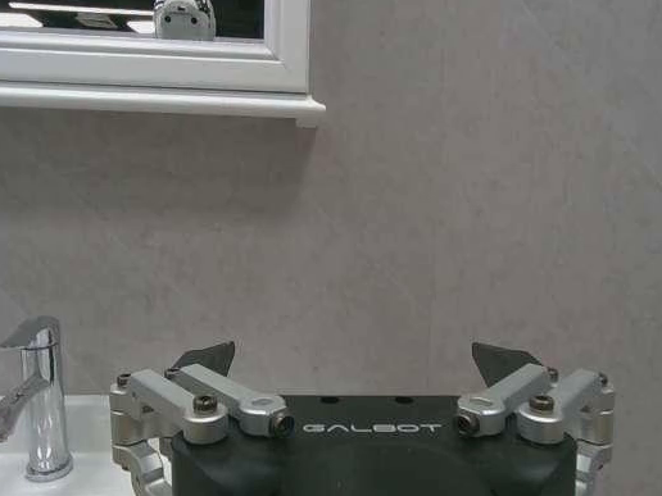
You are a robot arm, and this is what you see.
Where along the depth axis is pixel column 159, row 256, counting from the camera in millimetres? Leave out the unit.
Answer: 653
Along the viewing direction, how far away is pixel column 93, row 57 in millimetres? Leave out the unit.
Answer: 510
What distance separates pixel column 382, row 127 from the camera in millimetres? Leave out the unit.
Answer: 656
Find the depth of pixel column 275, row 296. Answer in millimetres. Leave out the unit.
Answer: 673
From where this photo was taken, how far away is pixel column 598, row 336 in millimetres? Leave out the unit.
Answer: 721
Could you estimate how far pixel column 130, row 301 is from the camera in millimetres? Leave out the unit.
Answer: 658
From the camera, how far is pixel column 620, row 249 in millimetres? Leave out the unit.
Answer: 705
